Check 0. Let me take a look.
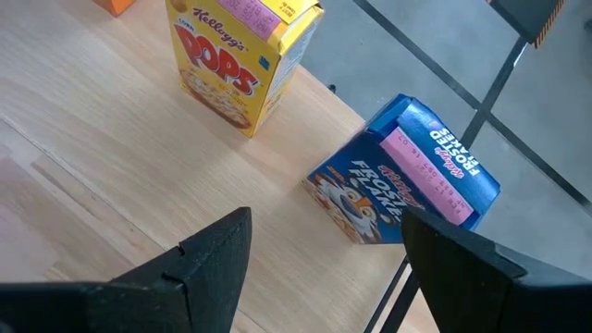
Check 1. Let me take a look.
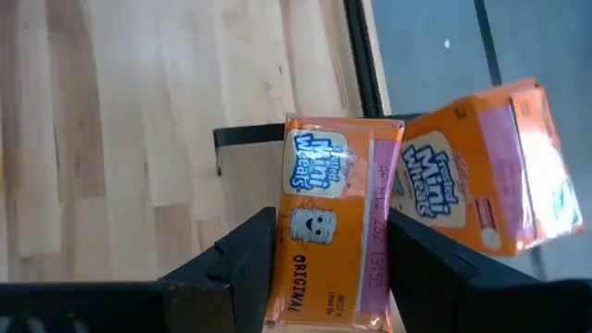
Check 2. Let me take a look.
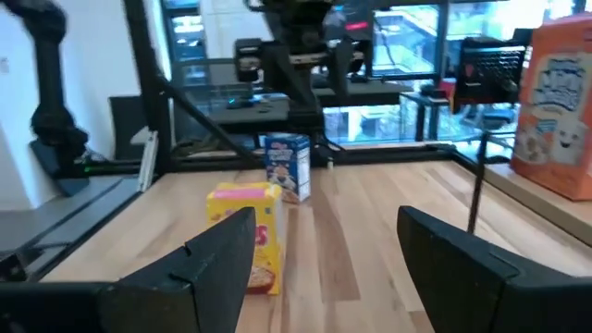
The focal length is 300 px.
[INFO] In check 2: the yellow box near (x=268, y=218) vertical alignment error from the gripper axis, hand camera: down 106 millimeters
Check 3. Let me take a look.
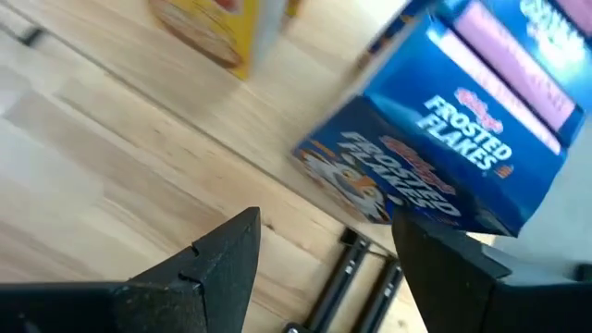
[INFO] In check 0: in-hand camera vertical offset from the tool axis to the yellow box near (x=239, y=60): up 52 millimeters
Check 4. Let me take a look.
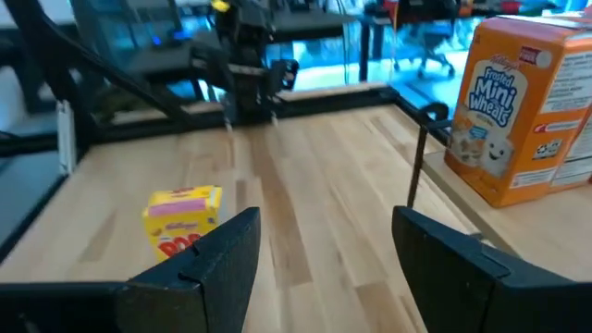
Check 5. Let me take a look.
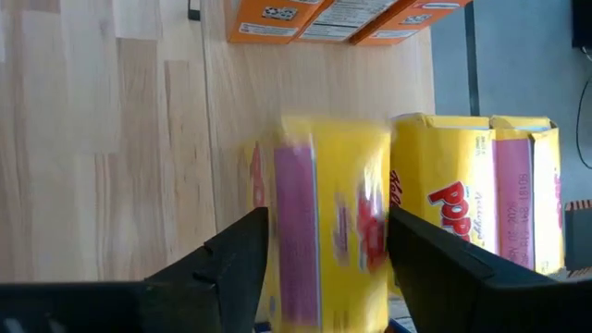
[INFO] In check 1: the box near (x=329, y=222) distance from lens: 93 millimeters
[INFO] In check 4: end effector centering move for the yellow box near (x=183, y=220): left 128 millimeters / down 97 millimeters
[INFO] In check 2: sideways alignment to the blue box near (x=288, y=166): left 37 millimeters
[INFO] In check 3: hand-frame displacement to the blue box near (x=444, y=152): right 33 millimeters / up 27 millimeters / back 8 millimeters
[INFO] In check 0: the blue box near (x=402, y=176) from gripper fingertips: 55 millimeters
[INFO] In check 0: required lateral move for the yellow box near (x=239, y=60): left
